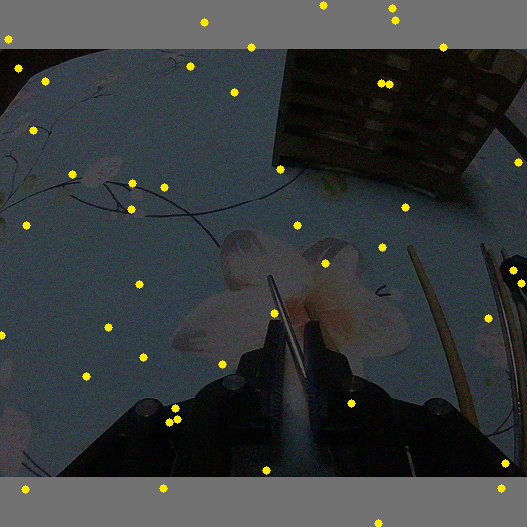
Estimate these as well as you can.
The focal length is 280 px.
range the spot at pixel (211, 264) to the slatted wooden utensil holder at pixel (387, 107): 5.3 in.
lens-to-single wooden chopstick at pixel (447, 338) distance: 5.1 in.
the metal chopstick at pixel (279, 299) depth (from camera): 5.4 in.
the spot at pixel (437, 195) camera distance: 7.6 in.
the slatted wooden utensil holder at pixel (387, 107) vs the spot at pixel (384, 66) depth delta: 0.9 in.
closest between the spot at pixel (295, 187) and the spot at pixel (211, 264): The spot at pixel (211, 264).
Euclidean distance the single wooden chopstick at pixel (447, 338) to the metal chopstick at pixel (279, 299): 3.8 in.
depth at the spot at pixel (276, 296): 5.4 in.
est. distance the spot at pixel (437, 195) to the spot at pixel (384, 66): 4.7 in.
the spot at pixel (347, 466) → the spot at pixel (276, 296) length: 3.4 in.
